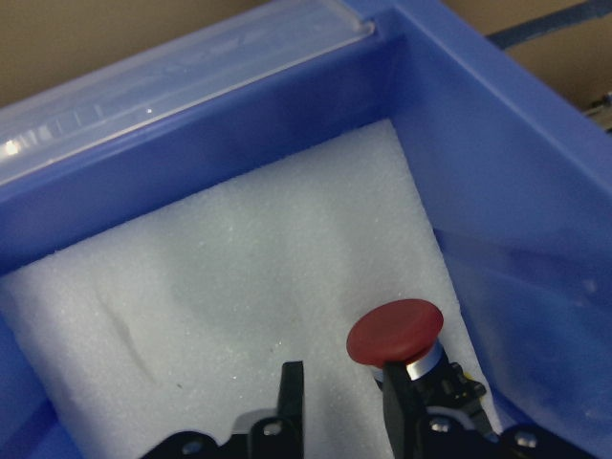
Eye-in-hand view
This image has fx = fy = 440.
Going by the picture from the wrist, should the gripper shift up or shift down to point at the foam located at (158, 327)?
Answer: up
How much more forward travel do the fingers need to be level with the foam located at (158, 327)?
Answer: 0.024 meters
Before grasping the blue plastic bin located at (511, 167), what lateral and vertical alignment move is needed?
Answer: right: 0.041 meters / up: 0.079 meters
How far do the fingertips need to slide left or right to match up with the foam located at (158, 327)?
Answer: left: 0.074 meters
